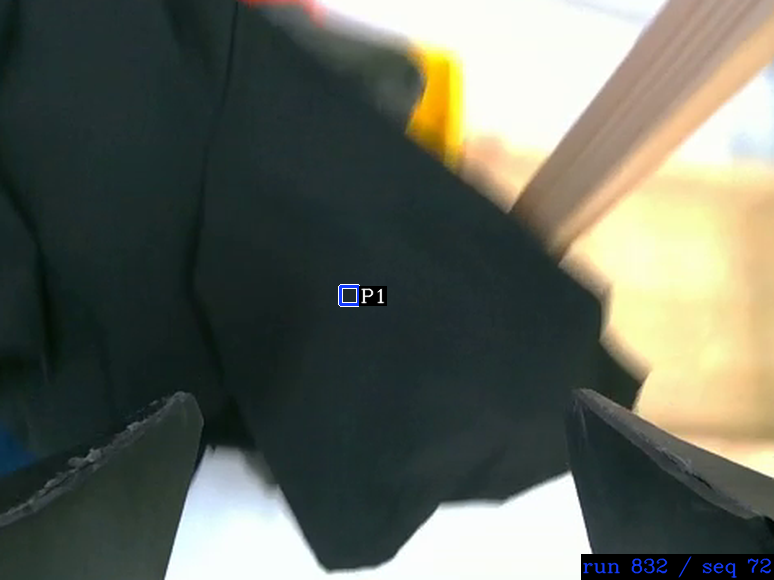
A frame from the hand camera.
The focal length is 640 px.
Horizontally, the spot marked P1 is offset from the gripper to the left.
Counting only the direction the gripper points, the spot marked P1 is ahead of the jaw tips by 121 mm.
